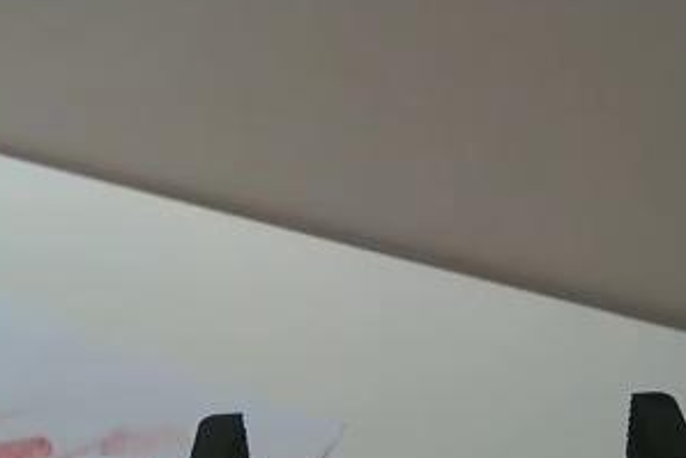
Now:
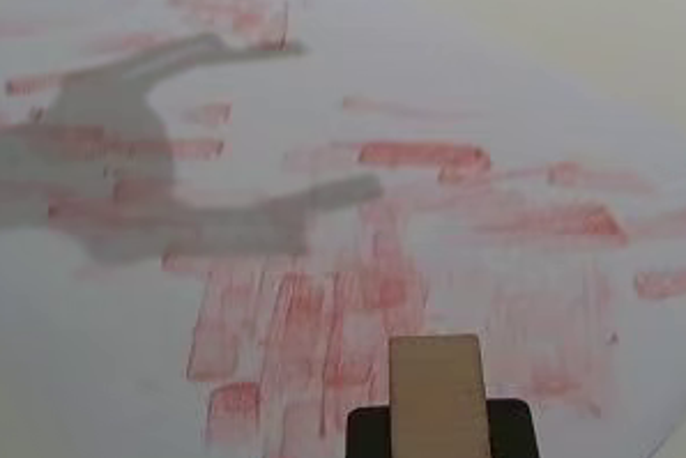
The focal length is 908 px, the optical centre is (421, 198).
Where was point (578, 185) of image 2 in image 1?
[125, 450]
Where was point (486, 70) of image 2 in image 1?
[50, 362]
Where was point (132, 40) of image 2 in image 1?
out of view
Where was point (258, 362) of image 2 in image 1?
out of view
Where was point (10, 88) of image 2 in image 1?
out of view
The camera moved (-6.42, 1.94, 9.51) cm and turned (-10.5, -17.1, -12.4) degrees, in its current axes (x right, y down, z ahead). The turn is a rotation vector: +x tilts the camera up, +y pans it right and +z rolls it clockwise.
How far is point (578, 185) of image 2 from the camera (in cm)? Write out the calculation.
In image 1: (125, 450)
Lens distortion: small
Without the rotation = (125, 450) rotated by (10.5, 17.1, 12.4) degrees = (383, 234)
Parallax in x = 383 - 578 = -195 px
Pixels from centre = 383 - 421 = -38 px
Depth = (focal length * move right - pixels from centre * move ahead) / parallax = (908 * (-6.42) - (-38) * 9.51) / (-195) = (-5829.36 - (-361.38)) / (-195) = -5467.98 / (-195) = 28.0 cm
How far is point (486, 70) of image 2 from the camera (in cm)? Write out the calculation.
In image 1: (50, 362)
Lens distortion: small
Without the rotation = (50, 362) rotated by (10.5, 17.1, 12.4) degrees = (334, 140)
Parallax in x = 334 - 486 = -152 px
Pixels from centre = 334 - 421 = -87 px
Depth = (focal length * move right - pixels from centre * move ahead) / parallax = (908 * (-6.42) - (-87) * 9.51) / (-152) = (-5829.36 - (-827.37)) / (-152) = -5001.99 / (-152) = 32.9 cm
